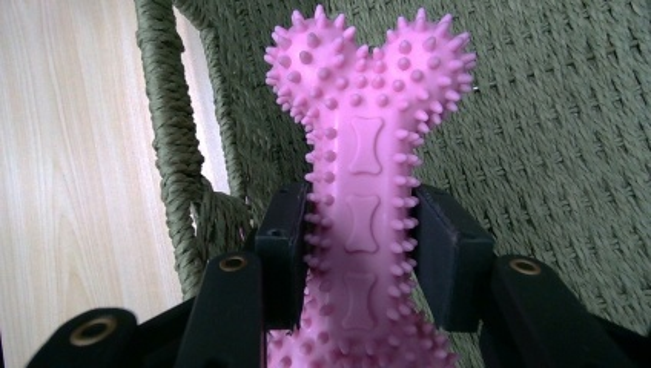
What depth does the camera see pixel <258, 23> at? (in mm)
The depth is 223 mm.
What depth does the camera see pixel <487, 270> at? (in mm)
The depth is 67 mm.
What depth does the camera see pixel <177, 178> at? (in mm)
The depth is 96 mm.
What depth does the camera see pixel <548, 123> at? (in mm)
The depth is 186 mm.
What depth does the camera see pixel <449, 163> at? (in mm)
The depth is 194 mm.
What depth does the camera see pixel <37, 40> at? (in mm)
The depth is 270 mm.
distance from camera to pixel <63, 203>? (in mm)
Its depth is about 249 mm.
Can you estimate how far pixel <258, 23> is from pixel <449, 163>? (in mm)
Around 154 mm.
